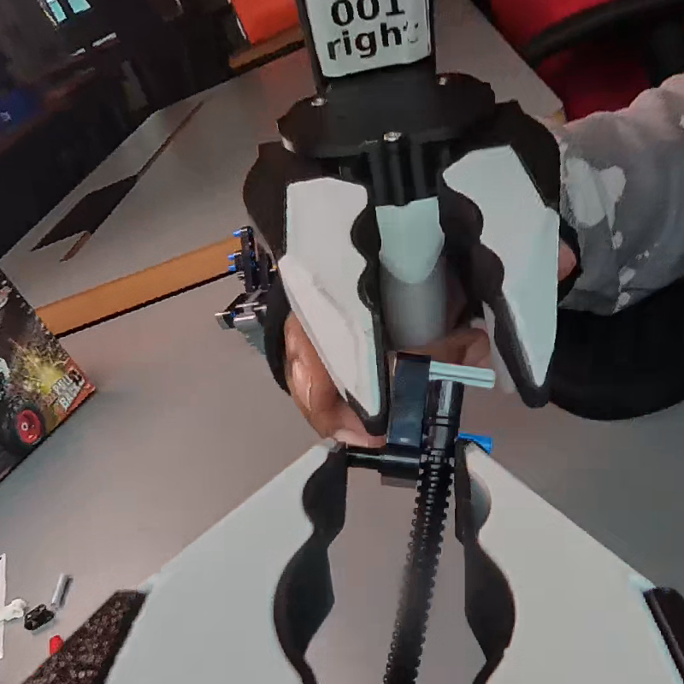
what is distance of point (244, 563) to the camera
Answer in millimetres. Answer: 97 mm.
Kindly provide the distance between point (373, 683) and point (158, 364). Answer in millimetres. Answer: 429 mm.
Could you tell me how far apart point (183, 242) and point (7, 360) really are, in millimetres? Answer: 268 mm.
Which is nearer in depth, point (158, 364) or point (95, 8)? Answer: Point (158, 364).
